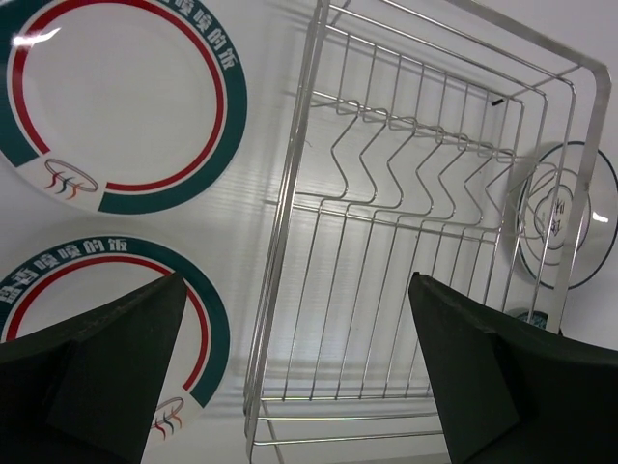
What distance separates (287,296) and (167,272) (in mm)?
121

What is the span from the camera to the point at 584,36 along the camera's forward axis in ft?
1.656

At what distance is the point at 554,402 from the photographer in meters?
0.061

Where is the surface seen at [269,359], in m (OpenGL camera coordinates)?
(-0.044, -0.132, -0.393)

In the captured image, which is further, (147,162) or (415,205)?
(415,205)

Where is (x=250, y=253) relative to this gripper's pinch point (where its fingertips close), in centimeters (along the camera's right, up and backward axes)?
(-5.4, -0.3, -22.4)

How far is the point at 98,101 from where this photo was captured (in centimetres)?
30.9

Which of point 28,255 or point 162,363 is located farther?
point 28,255

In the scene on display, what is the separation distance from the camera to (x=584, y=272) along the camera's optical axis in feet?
1.817

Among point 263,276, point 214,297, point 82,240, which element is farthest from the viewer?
point 263,276

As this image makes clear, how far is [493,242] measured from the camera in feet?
1.577

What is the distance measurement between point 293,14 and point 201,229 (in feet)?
0.735

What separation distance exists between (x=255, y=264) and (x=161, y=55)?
0.671 ft

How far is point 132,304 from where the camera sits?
10.7cm

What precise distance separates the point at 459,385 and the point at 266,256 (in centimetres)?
29.3

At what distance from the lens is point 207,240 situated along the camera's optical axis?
0.357 meters

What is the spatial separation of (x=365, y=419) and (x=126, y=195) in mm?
356

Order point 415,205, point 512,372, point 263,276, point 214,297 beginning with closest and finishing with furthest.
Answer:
point 512,372 < point 214,297 < point 263,276 < point 415,205

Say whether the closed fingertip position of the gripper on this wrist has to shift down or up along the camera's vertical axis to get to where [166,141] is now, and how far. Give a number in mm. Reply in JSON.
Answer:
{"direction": "up", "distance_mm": 98}

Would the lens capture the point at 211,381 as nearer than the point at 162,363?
No

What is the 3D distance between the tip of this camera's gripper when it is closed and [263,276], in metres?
0.237

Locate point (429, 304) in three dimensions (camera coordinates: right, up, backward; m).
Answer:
(0.038, -0.024, -0.124)

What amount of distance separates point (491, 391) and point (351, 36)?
1.245 ft

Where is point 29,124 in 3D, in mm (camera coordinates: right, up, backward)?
(-220, 84, -290)

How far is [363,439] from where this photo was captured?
0.445 m

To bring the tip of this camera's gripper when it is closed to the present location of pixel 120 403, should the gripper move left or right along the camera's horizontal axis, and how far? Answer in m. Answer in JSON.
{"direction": "left", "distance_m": 0.043}

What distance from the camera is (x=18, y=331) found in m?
0.305
